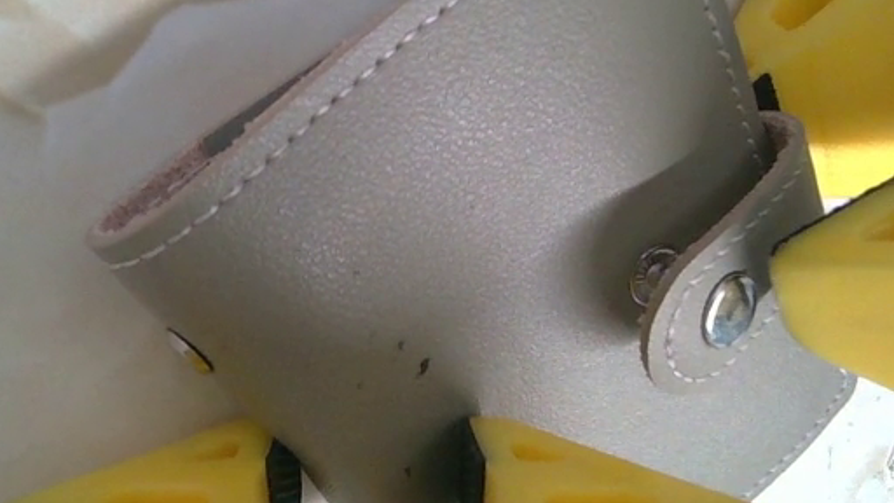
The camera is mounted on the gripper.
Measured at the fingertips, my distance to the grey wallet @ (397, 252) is 3.3 cm.
